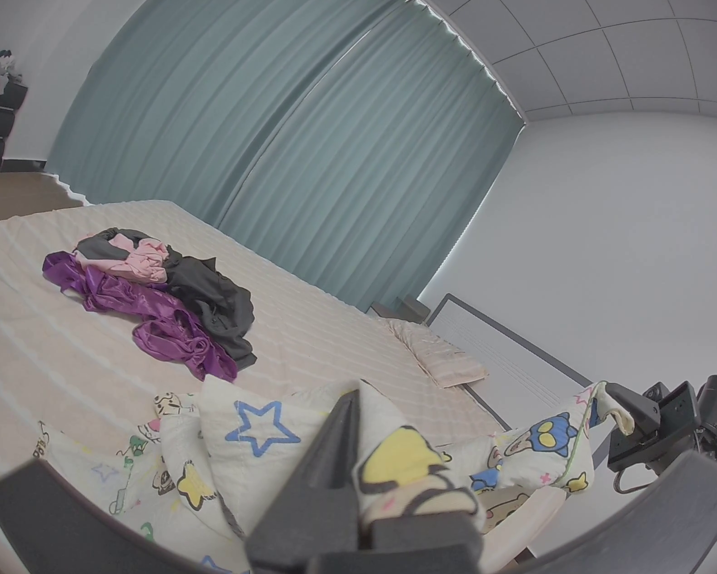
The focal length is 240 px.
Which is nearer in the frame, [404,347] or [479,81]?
[404,347]

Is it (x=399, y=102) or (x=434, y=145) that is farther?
(x=434, y=145)

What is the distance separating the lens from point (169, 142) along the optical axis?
1121 millimetres

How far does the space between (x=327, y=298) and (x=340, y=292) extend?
47.0cm

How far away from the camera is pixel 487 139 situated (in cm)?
177.3

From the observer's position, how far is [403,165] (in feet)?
5.42

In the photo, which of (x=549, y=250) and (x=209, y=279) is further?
(x=549, y=250)

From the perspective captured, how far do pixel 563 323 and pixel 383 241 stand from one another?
4.418 ft

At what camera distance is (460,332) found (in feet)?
5.09

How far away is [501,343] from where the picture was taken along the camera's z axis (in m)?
1.28

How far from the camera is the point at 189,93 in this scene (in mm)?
1036

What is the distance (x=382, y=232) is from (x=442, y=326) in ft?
2.79

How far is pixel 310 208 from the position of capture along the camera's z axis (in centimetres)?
156.9

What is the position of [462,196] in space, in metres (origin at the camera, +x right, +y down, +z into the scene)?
(0.930, -0.799, 1.903)

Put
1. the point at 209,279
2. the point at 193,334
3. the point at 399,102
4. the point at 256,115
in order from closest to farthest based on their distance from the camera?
1. the point at 193,334
2. the point at 209,279
3. the point at 256,115
4. the point at 399,102

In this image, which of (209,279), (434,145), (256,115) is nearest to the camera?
(209,279)

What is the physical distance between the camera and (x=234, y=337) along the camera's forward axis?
0.43 meters

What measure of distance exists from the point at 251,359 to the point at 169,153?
1579 mm

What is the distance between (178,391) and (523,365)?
1458 mm

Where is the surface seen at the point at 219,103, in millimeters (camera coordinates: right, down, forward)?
(-908, -1174, 1128)

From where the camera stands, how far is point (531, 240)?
1.40 metres

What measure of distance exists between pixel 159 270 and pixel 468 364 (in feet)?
4.70

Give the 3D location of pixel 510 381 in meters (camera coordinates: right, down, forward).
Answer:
(0.838, 0.531, 1.121)
